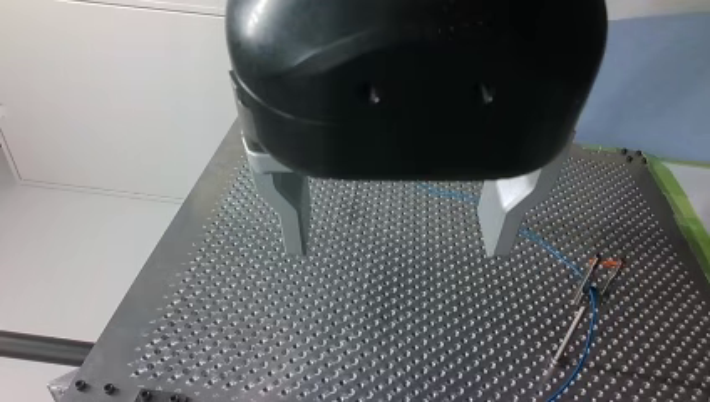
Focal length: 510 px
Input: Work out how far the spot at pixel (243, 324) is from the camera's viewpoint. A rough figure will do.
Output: 615 mm.
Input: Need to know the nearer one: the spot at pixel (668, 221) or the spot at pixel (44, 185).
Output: The spot at pixel (668, 221).
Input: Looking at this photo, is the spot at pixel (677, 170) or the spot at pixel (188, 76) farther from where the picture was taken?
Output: The spot at pixel (188, 76).
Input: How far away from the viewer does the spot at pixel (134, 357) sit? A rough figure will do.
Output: 566 mm.
